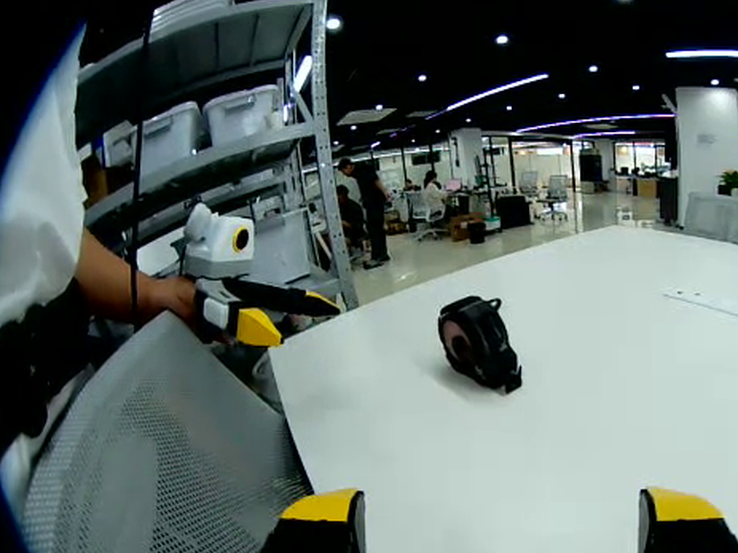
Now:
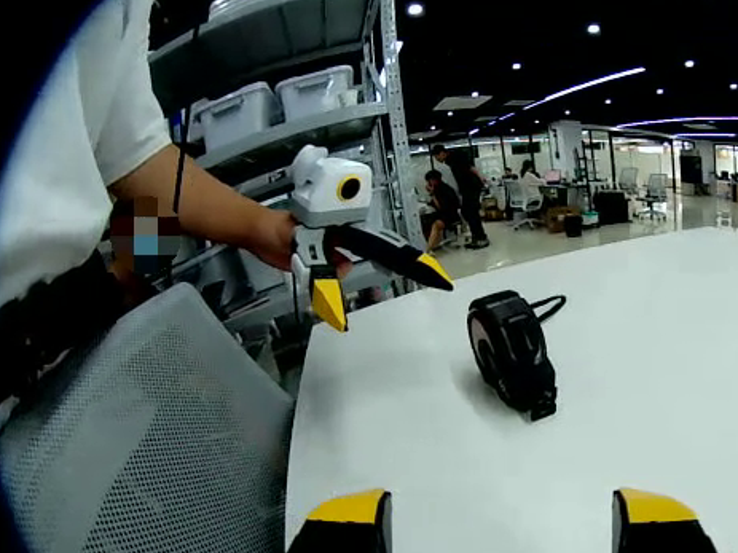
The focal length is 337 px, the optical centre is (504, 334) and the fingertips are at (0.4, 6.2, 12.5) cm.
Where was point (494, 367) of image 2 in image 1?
[469, 357]
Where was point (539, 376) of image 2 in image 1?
[505, 360]
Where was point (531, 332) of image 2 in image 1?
[498, 325]
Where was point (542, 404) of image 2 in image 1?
[511, 380]
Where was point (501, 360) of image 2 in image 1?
[476, 351]
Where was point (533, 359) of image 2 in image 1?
[499, 347]
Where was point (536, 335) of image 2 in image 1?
[501, 328]
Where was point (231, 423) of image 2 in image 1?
[229, 435]
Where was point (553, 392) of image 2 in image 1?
[518, 371]
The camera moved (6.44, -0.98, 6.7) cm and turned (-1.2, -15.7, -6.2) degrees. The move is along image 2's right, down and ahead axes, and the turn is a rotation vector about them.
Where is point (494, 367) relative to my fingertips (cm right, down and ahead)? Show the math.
Same point in image 1: (469, 357)
Lens distortion: small
With the camera's turn undone = (469, 357) rotated by (1.2, 15.7, 6.2) degrees = (560, 351)
Disparity in x = 560 - 494 = 66 px
Pixels from centre = 560 - 504 = 56 px
Depth = (focal length * move right - pixels from centre * move ahead) / disparity = (337 * 6.44 - 56 * 6.7) / 66 = (2170.28 - 375.2) / 66 = 1795.08 / 66 = 27.2 cm
Right of the camera = (x - centre x) * depth / focal length = (494 - 504) * 27.2 / 337 = -0.8 cm
Down from the camera = (y - centre y) * depth / focal length = (367 - 334) * 27.2 / 337 = 2.7 cm
Offset = (right, down, depth) - fingertips = (-0.8, 2.7, 27.2) - (0.4, 6.2, 12.5) = (-1.2, -3.5, 14.7) cm
Would closing now pinch that exact spot? no
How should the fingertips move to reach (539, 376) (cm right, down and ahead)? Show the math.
Same point in image 1: (505, 360)
Lens distortion: small
With the camera's turn undone = (505, 360) rotated by (1.2, 15.7, 6.2) degrees = (597, 359)
Disparity in x = 597 - 539 = 58 px
Pixels from centre = 597 - 504 = 93 px
Depth = (focal length * move right - pixels from centre * move ahead) / disparity = (337 * 6.44 - 93 * 6.7) / 58 = (2170.28 - 623.1) / 58 = 1547.18 / 58 = 26.7 cm
Right of the camera = (x - centre x) * depth / focal length = (539 - 504) * 26.7 / 337 = 2.8 cm
Down from the camera = (y - centre y) * depth / focal length = (376 - 334) * 26.7 / 337 = 3.3 cm
Offset = (right, down, depth) - fingertips = (2.8, 3.3, 26.7) - (0.4, 6.2, 12.5) = (2.4, -2.9, 14.2) cm
Would closing now pinch that exact spot? no
